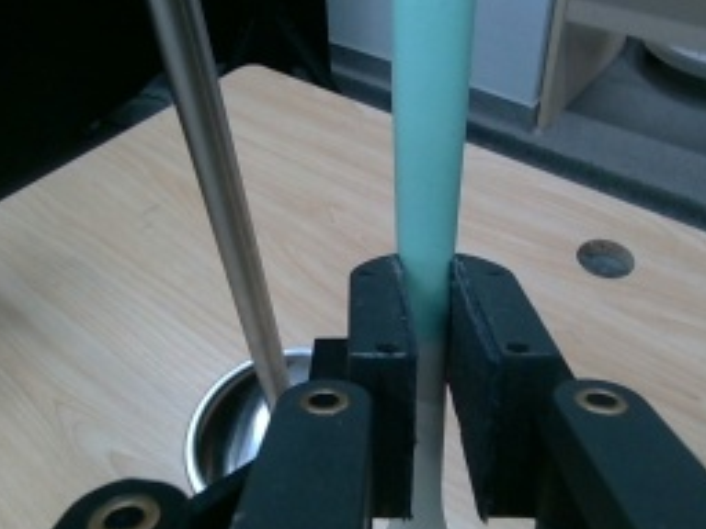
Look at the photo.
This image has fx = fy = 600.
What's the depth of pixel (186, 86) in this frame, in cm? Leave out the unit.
22.9
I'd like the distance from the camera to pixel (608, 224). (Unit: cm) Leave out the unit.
55.6
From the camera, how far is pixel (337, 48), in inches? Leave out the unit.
80.9
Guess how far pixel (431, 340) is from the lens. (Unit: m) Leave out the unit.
0.110
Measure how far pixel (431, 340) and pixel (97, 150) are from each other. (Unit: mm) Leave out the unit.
687
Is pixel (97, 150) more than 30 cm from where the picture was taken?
Yes
